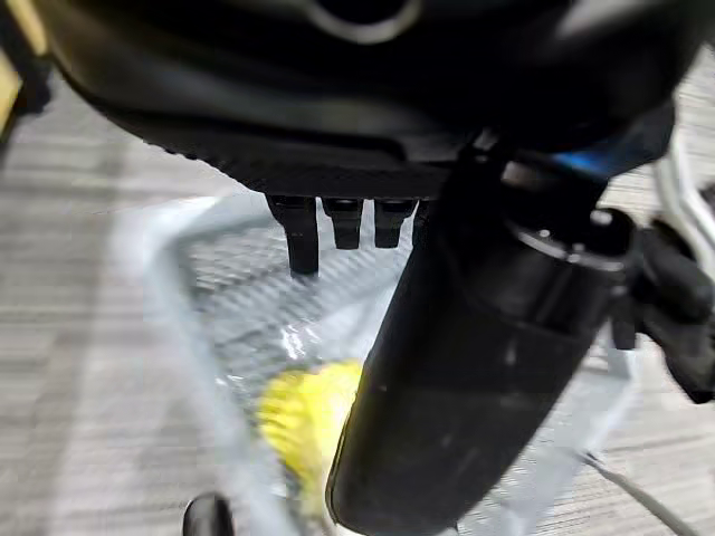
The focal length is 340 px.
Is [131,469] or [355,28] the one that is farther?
[131,469]

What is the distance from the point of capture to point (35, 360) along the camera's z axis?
55.9 centimetres

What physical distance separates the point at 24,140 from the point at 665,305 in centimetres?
108.7

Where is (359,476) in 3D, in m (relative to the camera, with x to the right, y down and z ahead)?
(-0.004, 0.047, 0.082)

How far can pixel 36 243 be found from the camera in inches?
25.10

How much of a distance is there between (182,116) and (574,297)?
0.065 meters

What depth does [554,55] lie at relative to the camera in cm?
4.2

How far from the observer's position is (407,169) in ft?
0.236

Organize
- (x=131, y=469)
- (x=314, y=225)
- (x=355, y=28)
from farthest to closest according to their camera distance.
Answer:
1. (x=131, y=469)
2. (x=314, y=225)
3. (x=355, y=28)

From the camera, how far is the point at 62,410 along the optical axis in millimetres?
539

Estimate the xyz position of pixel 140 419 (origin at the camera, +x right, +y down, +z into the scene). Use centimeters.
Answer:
(-38.7, 22.8, 55.9)

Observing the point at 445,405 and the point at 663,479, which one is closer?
the point at 445,405

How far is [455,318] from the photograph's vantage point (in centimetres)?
5.4

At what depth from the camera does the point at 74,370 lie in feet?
1.858

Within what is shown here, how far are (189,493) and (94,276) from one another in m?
0.429

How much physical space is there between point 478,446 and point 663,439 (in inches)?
39.01

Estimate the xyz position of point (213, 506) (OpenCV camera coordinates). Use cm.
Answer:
(-25.2, 35.3, 53.1)

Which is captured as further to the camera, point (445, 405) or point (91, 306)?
point (91, 306)

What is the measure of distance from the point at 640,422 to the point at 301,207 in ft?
3.146

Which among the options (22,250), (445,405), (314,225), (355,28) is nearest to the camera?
(355,28)

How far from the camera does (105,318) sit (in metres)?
0.611

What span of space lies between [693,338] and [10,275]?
3.071 ft

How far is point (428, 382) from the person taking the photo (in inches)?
2.40
